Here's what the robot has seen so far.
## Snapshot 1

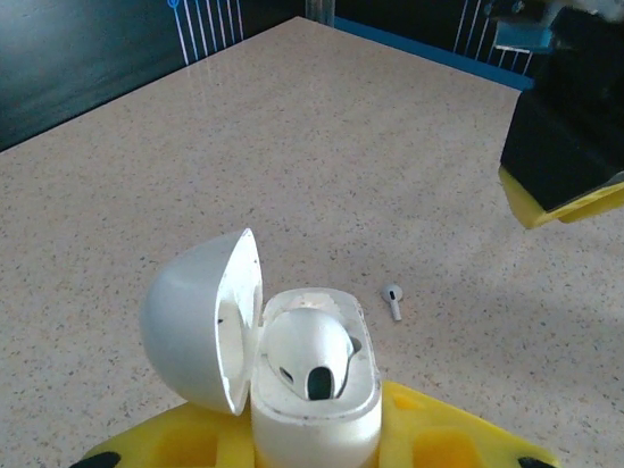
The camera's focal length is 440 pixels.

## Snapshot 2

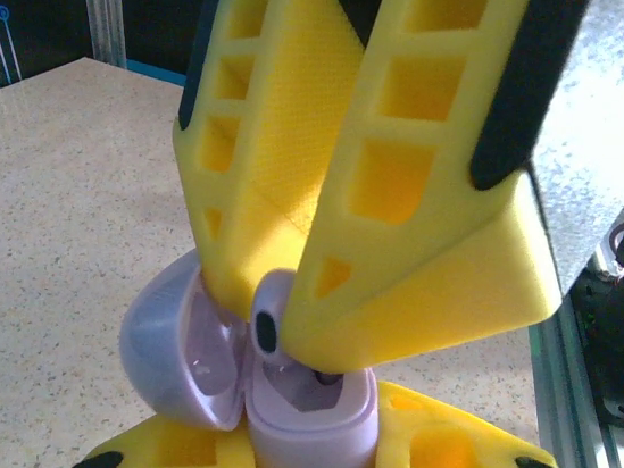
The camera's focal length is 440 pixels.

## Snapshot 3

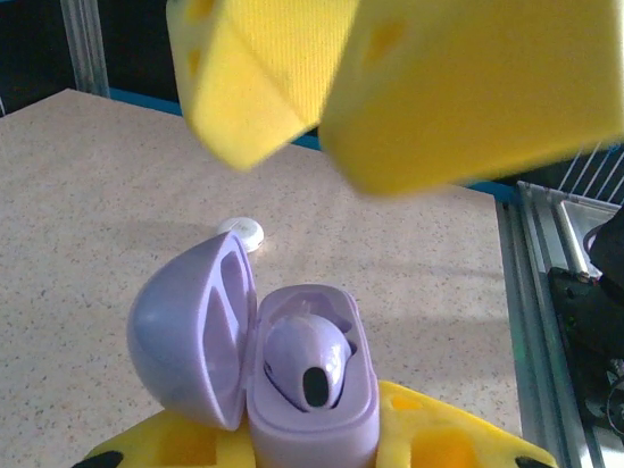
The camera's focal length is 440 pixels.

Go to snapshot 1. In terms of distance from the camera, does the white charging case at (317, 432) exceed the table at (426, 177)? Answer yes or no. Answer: No
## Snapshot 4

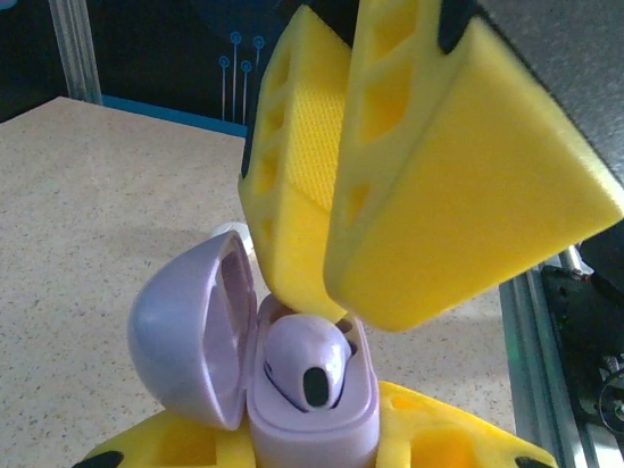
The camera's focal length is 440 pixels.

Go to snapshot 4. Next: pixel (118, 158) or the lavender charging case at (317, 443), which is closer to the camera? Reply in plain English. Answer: Looking at pixel (118, 158) and the lavender charging case at (317, 443), what sits nearer the lens is the lavender charging case at (317, 443).
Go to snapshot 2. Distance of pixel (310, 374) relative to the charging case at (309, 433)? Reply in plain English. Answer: From the charging case at (309, 433) to pixel (310, 374) it is 0.4 inches.
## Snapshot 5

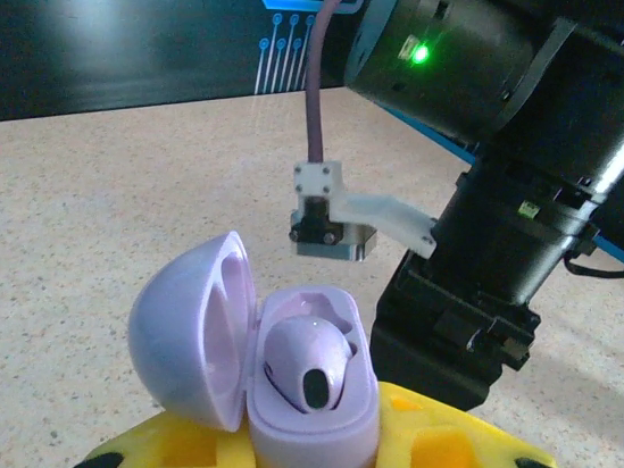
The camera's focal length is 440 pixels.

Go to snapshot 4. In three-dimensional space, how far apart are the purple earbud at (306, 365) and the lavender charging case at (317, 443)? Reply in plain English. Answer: The distance from the purple earbud at (306, 365) to the lavender charging case at (317, 443) is 0.4 inches.
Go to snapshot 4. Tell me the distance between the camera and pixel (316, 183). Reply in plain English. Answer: The camera is separated from pixel (316, 183) by 3.3 inches.
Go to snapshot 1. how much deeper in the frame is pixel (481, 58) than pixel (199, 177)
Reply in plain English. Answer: The extra depth of pixel (481, 58) over pixel (199, 177) is 7.8 inches.
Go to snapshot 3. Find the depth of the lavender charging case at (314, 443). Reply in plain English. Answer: The camera sees the lavender charging case at (314, 443) at a depth of 2.3 inches.
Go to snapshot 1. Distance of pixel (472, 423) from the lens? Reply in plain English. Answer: The distance from the camera to pixel (472, 423) comes out to 2.6 inches.
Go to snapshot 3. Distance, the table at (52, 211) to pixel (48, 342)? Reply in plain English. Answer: Straight-line distance, the table at (52, 211) to pixel (48, 342): 7.3 inches.
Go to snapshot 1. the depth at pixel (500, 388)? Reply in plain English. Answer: The depth of pixel (500, 388) is 12.0 inches.
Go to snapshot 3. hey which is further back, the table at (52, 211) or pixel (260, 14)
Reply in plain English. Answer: In terms of distance to the camera, between the table at (52, 211) and pixel (260, 14) the larger belongs to the table at (52, 211).
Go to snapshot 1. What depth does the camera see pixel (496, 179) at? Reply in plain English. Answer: The distance between the lens and pixel (496, 179) is 18.2 inches.
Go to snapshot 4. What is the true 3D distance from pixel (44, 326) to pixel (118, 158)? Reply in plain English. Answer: Going straight from pixel (44, 326) to pixel (118, 158) covers 11.7 inches.
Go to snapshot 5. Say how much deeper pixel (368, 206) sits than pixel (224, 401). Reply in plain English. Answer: The range offset of pixel (368, 206) beyond pixel (224, 401) is 6.2 inches.
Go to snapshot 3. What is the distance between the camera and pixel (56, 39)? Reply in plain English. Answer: The estimated depth of pixel (56, 39) from the camera is 27.3 inches.
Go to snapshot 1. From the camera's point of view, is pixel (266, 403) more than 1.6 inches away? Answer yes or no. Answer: Yes
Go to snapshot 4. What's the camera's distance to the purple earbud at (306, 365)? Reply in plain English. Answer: Relative to the camera, the purple earbud at (306, 365) sits at a depth of 2.4 inches.
